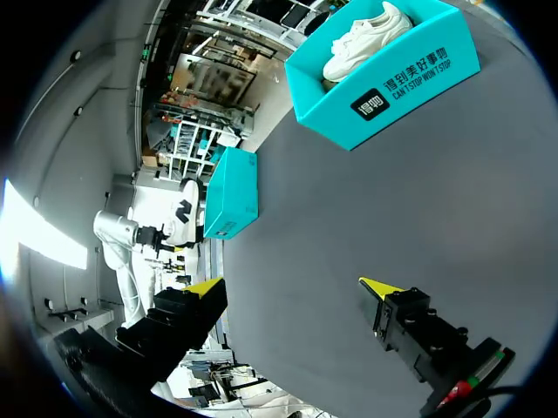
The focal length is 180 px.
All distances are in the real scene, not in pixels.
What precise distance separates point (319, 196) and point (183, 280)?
4106mm

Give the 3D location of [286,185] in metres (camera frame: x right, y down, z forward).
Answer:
(-0.019, -0.087, 0.549)

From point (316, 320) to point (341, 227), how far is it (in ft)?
0.737

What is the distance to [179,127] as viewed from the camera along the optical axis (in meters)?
2.663

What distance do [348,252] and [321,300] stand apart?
132mm

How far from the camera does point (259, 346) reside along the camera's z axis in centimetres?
57.3

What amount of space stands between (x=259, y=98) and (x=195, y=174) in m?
2.642

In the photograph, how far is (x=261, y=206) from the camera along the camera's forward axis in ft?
2.188

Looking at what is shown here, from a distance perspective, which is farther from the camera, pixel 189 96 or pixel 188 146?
pixel 188 146

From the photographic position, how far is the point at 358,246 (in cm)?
32.3

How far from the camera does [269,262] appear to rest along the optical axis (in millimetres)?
572

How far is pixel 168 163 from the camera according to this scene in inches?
154.38

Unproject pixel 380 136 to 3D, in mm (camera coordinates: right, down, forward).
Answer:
(170, -152, 303)

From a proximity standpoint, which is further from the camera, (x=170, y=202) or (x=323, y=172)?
(x=170, y=202)

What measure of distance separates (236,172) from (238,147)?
3423mm

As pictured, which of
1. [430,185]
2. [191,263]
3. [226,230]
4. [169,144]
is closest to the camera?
[430,185]

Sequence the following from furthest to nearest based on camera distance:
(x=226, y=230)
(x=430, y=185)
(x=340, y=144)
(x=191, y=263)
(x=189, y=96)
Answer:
1. (x=189, y=96)
2. (x=191, y=263)
3. (x=226, y=230)
4. (x=340, y=144)
5. (x=430, y=185)

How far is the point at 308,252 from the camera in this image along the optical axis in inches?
17.04

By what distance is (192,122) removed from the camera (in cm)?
267.4

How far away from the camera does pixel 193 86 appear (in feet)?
12.337

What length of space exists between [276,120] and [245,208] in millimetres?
2263

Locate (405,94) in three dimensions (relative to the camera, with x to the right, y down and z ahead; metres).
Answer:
(0.188, -0.199, 0.212)

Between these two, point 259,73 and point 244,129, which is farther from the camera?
point 259,73
